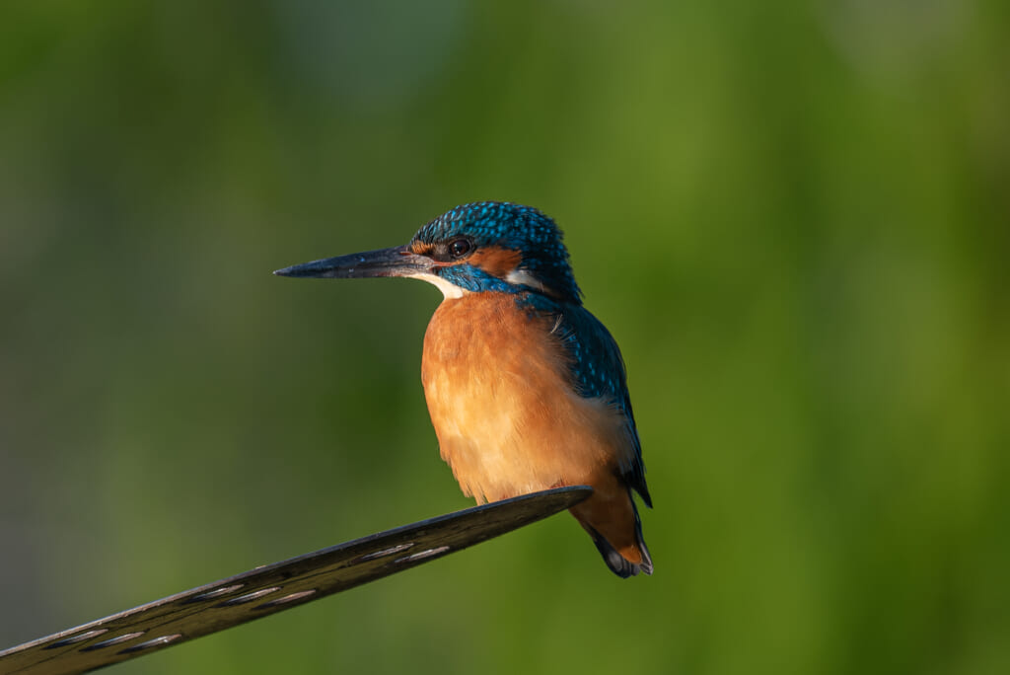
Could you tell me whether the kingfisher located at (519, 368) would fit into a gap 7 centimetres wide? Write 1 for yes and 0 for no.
1

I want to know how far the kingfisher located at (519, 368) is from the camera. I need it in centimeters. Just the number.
36.0

